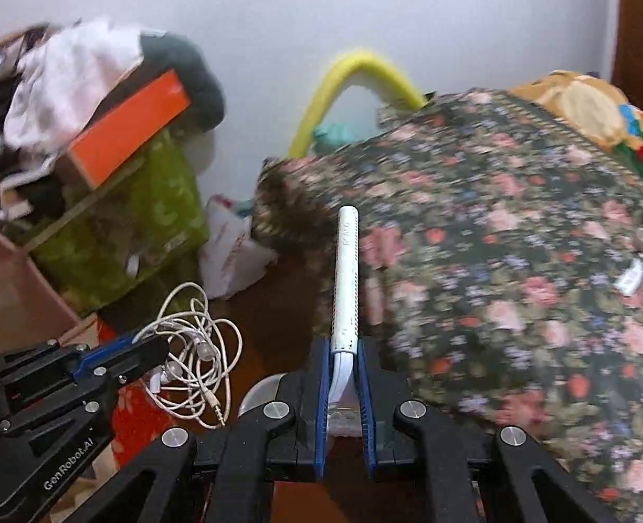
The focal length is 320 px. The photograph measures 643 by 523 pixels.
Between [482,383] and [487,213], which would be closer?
[482,383]

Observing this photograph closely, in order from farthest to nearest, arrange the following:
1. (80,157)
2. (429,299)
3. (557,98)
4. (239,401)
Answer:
(239,401), (557,98), (80,157), (429,299)

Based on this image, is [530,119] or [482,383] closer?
[482,383]

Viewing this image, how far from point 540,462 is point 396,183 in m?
0.468

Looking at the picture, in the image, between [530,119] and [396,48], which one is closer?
[530,119]

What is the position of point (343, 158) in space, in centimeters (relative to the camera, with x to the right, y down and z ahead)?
(3.9, -18.7, 57.0)

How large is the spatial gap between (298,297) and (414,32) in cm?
110.7

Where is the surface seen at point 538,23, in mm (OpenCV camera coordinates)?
(1180, -1341, 1114)

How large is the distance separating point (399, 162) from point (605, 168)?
40.1 centimetres

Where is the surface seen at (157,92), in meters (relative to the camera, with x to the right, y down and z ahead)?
(-0.312, -0.318, 0.494)

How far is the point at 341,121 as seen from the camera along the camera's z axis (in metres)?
1.148

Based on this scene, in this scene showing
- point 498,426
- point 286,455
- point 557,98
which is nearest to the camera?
point 286,455

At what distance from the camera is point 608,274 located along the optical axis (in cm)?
31.3

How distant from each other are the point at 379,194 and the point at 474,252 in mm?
163

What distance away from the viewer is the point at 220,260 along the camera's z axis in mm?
963

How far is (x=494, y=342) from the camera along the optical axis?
30.2 cm

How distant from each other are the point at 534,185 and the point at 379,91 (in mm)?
870

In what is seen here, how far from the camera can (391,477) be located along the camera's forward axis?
0.212ft

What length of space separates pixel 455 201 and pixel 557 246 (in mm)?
167

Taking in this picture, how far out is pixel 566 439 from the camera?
213 millimetres

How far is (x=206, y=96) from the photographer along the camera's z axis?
2.526 feet

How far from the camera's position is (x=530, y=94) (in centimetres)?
58.5

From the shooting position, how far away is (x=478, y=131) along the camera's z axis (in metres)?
0.563
